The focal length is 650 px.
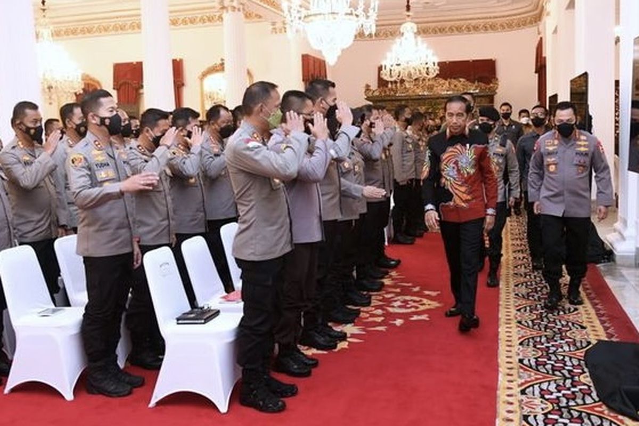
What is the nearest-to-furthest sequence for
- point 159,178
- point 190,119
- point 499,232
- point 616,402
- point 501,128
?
1. point 616,402
2. point 159,178
3. point 190,119
4. point 499,232
5. point 501,128

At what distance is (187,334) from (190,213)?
5.21ft

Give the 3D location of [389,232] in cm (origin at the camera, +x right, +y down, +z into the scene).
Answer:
(88, 25, 820)

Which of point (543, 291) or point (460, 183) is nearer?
point (460, 183)

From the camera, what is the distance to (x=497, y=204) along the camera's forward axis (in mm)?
5637

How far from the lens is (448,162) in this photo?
4.36 meters

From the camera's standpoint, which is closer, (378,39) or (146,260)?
(146,260)

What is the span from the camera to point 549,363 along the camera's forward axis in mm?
3715

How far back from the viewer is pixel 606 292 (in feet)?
16.9

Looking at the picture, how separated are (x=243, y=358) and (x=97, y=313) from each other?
2.77 ft

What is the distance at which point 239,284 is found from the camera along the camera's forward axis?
166 inches

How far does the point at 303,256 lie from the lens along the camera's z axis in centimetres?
367

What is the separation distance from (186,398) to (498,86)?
14158mm

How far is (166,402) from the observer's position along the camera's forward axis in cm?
333

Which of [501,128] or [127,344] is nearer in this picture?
[127,344]

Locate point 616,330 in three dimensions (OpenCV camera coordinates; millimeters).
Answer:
(1924, 764, 4230)

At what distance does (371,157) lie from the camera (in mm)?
5578

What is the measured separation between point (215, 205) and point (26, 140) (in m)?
1.44

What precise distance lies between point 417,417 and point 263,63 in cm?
1200

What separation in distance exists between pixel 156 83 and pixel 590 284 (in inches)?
203

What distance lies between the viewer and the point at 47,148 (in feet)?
13.7

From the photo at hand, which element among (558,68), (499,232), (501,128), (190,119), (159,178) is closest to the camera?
(159,178)

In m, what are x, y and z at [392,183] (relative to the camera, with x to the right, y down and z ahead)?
(0.82, -0.33, 7.36)
